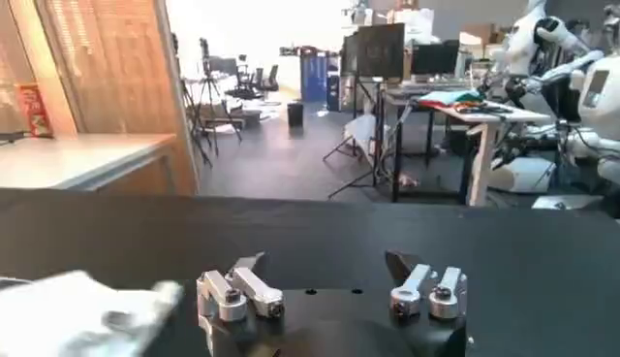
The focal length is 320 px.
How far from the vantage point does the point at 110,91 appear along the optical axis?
144.3 cm

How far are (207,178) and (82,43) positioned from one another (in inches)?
76.71

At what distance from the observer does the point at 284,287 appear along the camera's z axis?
1.322ft

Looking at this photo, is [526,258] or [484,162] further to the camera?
[484,162]

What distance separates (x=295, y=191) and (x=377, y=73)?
4.077 ft

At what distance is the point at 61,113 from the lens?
4.877ft

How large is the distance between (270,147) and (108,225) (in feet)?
12.104

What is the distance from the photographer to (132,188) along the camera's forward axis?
54.65 inches

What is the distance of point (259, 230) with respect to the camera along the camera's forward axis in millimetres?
542

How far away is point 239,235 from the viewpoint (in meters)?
0.527

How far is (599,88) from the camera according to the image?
146.5cm

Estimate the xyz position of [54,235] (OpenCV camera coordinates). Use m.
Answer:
(-0.453, 0.092, 0.549)

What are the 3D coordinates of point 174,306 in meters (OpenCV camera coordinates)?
(-0.165, 0.147, 0.376)

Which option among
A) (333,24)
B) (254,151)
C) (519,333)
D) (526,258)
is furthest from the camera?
(333,24)

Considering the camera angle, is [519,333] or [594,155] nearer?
[519,333]

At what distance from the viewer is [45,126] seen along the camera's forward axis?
141.8 cm

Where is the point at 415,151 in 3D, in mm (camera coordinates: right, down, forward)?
(1216, -366, 3730)

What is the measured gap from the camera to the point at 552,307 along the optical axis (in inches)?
14.02

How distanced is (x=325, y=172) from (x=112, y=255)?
2.929 metres

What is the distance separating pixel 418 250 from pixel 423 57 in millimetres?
3858

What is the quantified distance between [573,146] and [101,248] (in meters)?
1.674

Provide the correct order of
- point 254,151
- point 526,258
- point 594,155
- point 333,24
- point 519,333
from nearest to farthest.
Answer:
point 519,333
point 526,258
point 594,155
point 254,151
point 333,24

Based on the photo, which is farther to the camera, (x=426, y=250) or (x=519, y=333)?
(x=426, y=250)
